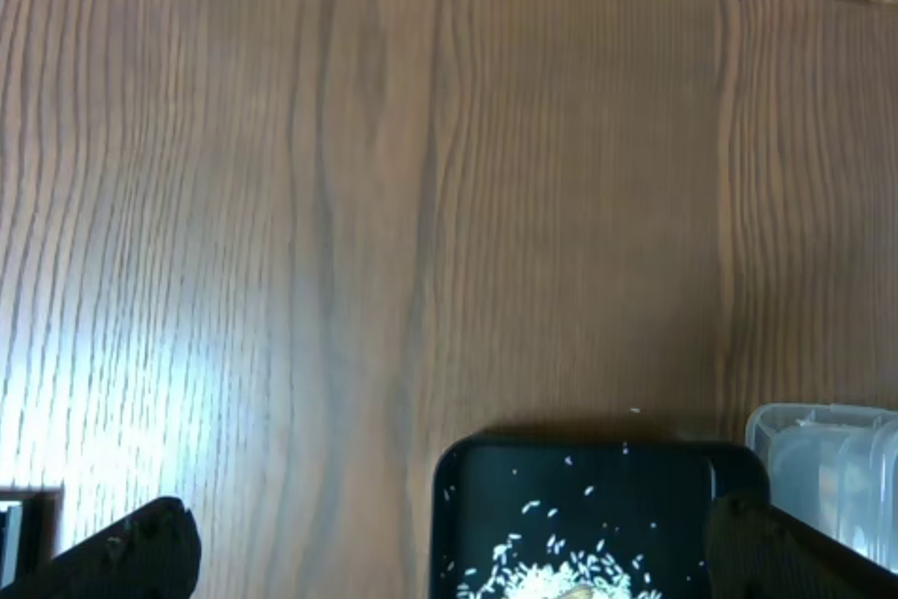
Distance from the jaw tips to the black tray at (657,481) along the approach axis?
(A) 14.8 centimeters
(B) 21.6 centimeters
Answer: (B) 21.6 centimeters
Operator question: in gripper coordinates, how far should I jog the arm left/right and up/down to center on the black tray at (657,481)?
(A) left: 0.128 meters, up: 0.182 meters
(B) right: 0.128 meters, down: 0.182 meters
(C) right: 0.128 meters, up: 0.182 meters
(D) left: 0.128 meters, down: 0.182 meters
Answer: (B) right: 0.128 meters, down: 0.182 meters
